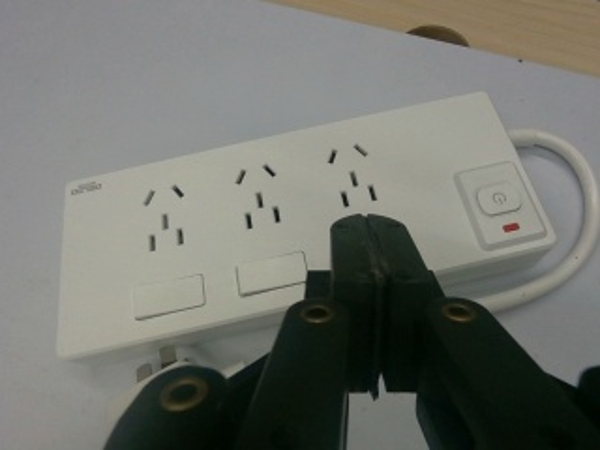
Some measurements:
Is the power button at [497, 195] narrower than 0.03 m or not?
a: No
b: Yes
b

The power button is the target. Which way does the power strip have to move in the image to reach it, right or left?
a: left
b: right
b

